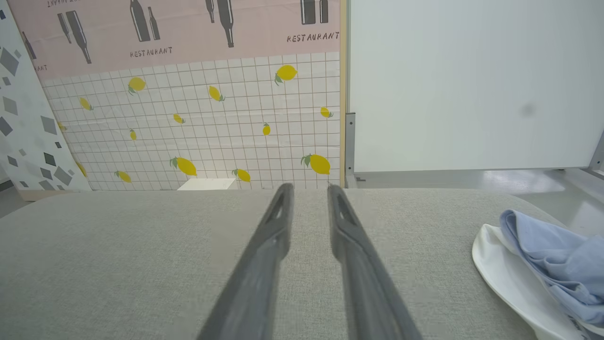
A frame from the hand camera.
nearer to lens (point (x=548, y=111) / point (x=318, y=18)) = point (x=318, y=18)
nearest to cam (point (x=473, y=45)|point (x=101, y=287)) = point (x=101, y=287)
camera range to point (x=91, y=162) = 42.4 inches
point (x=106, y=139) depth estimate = 39.6 inches
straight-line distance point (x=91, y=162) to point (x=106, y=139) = 7.4 inches
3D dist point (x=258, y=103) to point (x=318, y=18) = 13.5 inches
